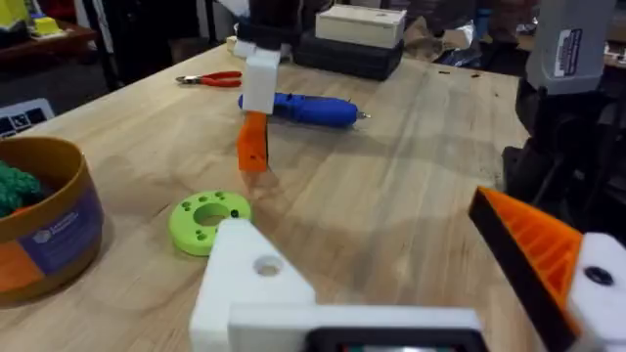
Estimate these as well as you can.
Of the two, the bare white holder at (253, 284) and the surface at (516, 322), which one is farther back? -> the surface at (516, 322)
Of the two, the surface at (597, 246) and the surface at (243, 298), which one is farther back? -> the surface at (597, 246)
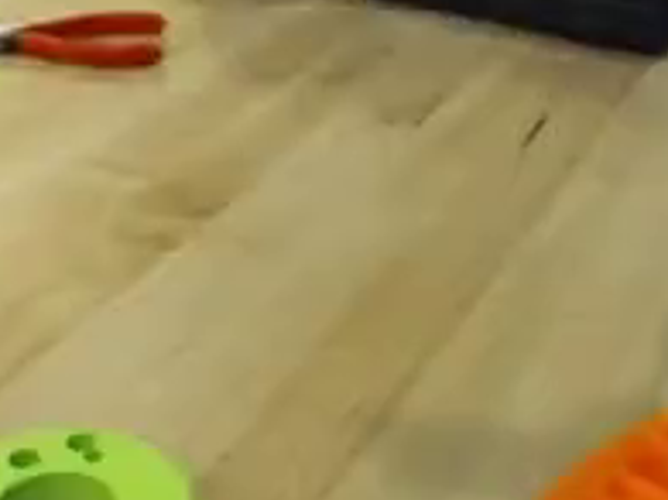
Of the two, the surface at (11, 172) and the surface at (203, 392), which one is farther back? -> the surface at (11, 172)
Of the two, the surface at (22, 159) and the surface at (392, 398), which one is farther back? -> the surface at (22, 159)
